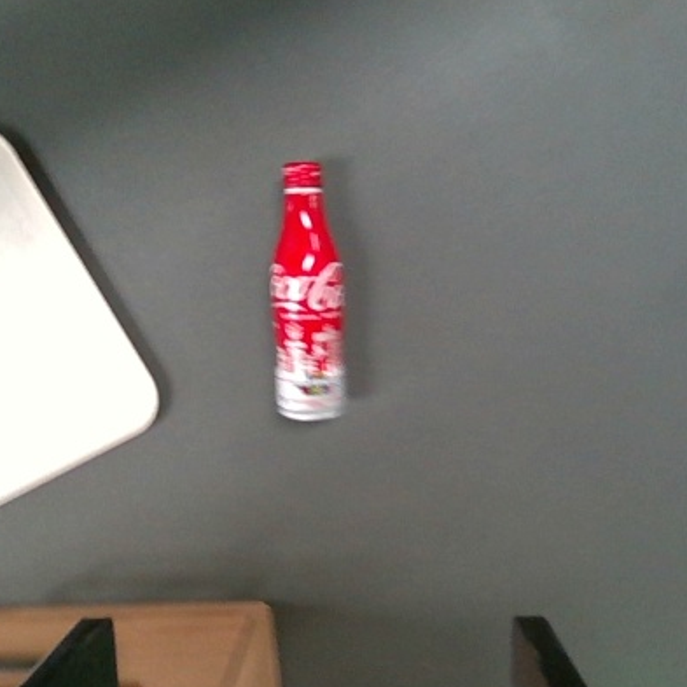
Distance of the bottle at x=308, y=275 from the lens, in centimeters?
Around 48.6 centimeters.

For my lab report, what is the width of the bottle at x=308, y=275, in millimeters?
Approximately 53 millimeters.

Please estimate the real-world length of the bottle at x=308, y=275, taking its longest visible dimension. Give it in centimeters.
Maybe 18.9 centimeters.

